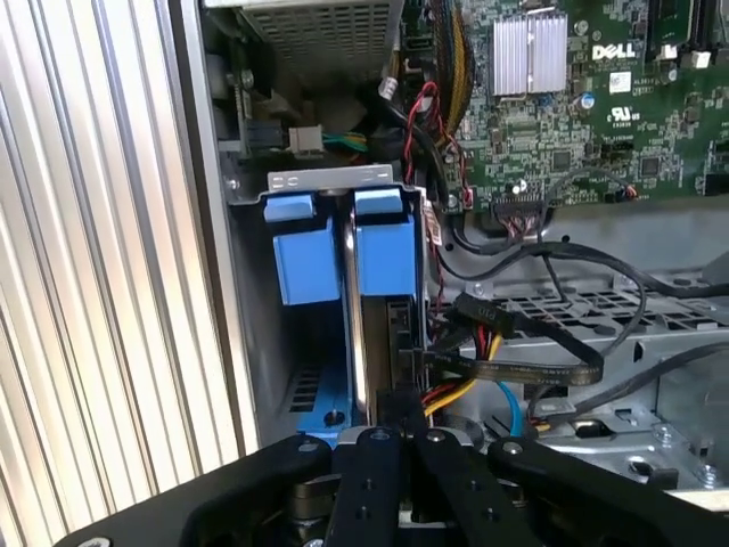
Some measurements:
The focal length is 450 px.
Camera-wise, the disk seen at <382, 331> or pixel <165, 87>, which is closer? The disk seen at <382, 331> is in front.
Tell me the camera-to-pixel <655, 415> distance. I'd estimate 245 mm.
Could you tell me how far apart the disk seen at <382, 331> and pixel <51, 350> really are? Close to 307 mm.
